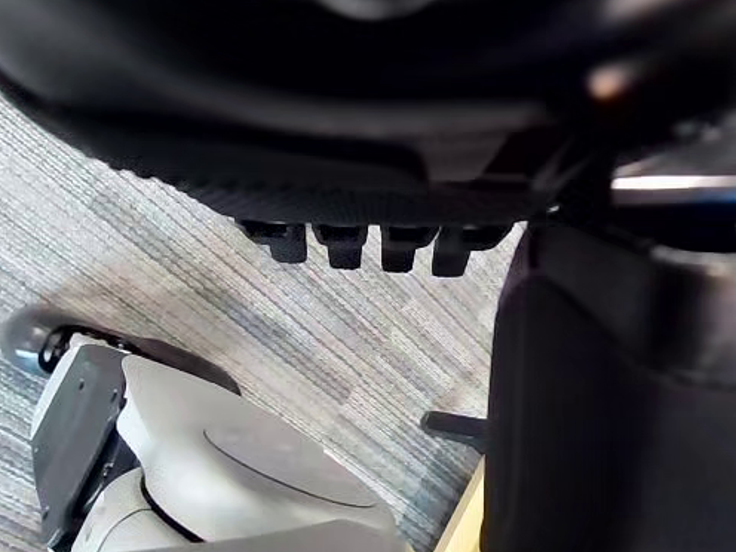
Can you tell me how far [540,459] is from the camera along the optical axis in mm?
64

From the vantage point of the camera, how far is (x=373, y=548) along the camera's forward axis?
3.70 inches

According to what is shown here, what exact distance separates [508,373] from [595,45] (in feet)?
0.154

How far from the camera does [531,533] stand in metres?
0.066

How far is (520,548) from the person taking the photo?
0.069 m

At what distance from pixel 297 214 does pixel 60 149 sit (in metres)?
0.434

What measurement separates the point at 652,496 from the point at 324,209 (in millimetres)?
56

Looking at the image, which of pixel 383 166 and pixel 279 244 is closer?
pixel 383 166

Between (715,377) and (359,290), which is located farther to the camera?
(359,290)

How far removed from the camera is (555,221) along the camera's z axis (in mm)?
58

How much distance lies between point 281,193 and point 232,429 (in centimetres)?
11.4

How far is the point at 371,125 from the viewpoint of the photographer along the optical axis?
0.152 feet

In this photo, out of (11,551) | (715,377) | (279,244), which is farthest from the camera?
(11,551)

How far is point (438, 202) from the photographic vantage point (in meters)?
0.057

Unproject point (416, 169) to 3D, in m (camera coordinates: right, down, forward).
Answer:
(0.005, -0.011, 0.049)

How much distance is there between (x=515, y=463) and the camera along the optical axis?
6.9cm

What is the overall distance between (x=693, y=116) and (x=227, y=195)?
0.180ft

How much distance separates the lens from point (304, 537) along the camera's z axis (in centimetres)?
8.8

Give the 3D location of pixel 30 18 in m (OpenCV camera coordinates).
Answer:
(-0.030, -0.023, 0.042)

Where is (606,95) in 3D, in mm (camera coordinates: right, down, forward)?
(23, -17, 43)

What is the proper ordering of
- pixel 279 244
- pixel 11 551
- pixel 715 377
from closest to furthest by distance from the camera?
pixel 715 377 < pixel 279 244 < pixel 11 551

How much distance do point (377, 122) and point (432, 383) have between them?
0.516 meters
